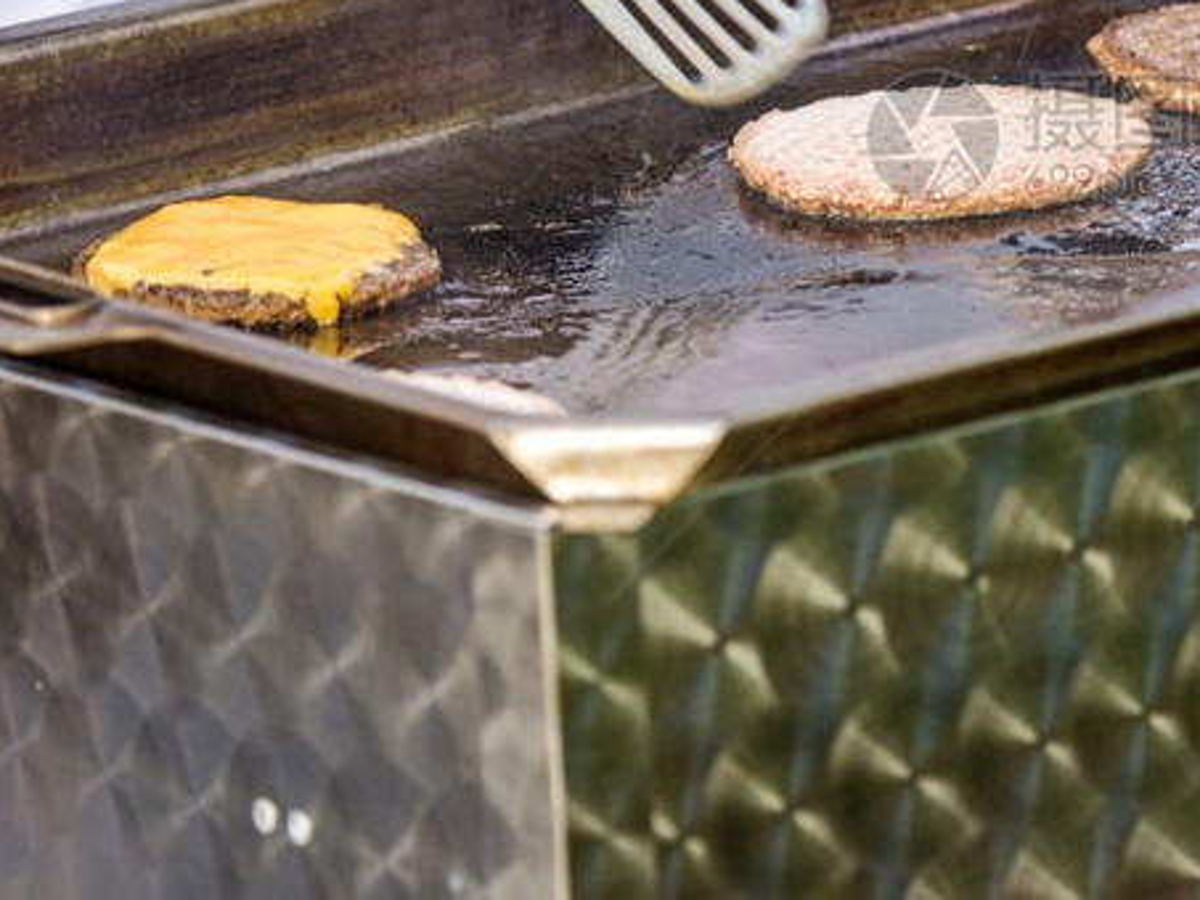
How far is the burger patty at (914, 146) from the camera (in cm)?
203.4
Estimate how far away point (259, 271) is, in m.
1.939
